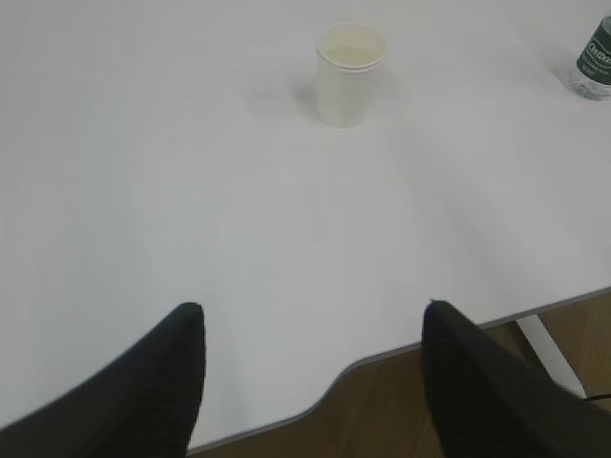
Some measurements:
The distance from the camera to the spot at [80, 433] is 6.6 cm.
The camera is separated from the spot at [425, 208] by 44.7 cm.
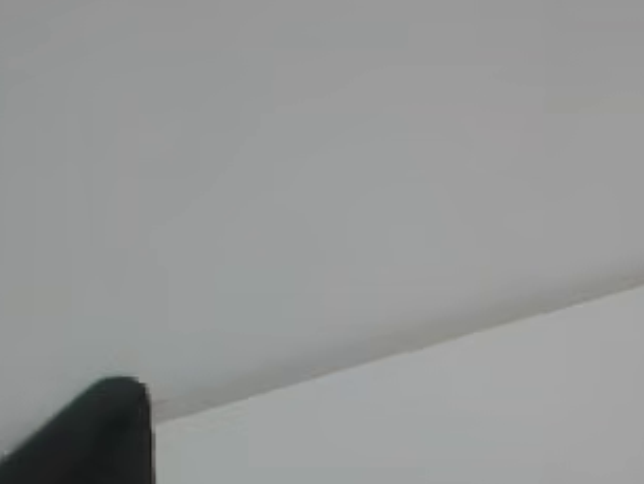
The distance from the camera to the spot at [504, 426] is 53.6 cm.
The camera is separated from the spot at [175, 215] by 50.2 cm.
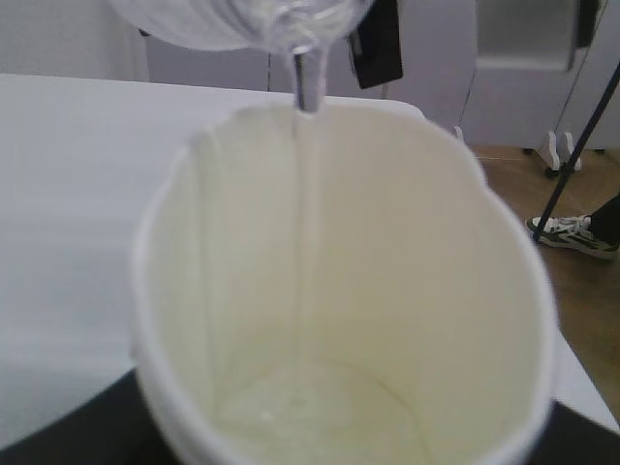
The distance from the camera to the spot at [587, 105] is 198.3 cm.
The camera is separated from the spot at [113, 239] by 27.1 cm.
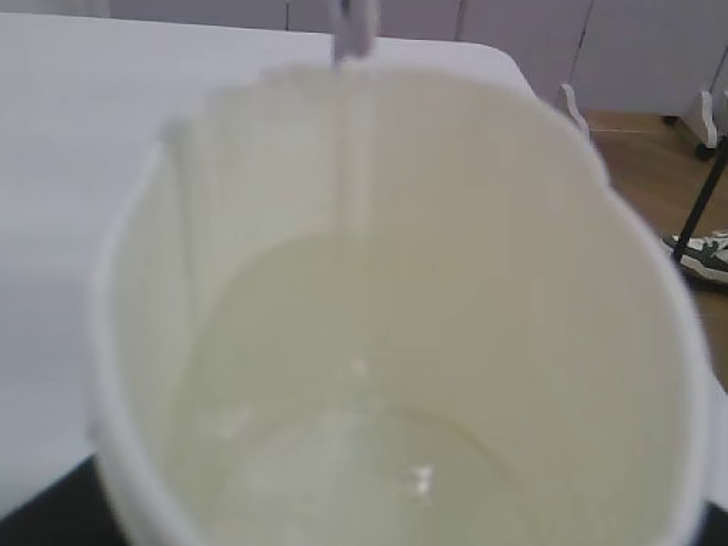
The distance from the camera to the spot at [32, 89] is 36.9 cm.
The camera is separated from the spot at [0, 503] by 18.6 cm.
